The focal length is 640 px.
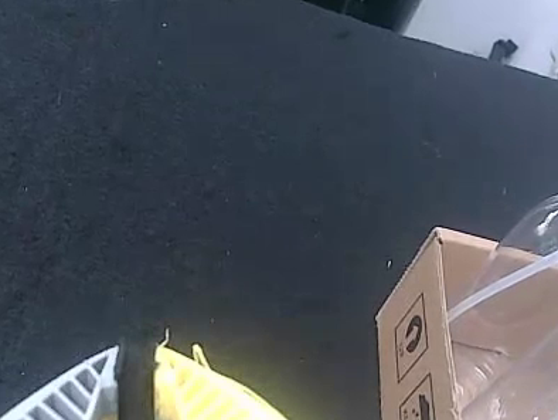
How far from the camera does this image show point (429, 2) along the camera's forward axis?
2044mm

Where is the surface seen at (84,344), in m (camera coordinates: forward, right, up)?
(0.224, -0.070, -0.048)

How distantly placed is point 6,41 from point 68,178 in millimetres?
100

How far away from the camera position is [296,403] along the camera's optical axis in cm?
23.6

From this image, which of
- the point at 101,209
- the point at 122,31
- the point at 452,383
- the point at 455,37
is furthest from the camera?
the point at 455,37

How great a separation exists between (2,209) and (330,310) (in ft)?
0.467

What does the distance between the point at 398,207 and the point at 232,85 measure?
4.38 inches

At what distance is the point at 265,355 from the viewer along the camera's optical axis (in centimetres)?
24.6

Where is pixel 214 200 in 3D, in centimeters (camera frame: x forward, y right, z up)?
(29.3, -2.9, 0.4)

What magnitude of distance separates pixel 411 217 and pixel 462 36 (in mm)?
1841

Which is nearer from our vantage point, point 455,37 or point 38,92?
point 38,92

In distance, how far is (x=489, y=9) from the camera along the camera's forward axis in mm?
1952

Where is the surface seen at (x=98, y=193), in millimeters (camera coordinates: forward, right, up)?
(274, -79, 7)

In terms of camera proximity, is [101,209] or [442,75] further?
[442,75]

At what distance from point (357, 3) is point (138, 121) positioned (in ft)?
6.305

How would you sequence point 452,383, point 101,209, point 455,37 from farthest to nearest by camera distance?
point 455,37, point 101,209, point 452,383

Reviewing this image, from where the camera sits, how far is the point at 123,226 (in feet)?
0.875

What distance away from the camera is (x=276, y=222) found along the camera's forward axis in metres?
0.296

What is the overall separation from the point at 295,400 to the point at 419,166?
0.166 meters

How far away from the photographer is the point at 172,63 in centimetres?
35.4

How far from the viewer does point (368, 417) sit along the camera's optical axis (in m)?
0.241

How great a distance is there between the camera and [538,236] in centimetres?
18.9

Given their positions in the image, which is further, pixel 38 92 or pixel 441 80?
pixel 441 80
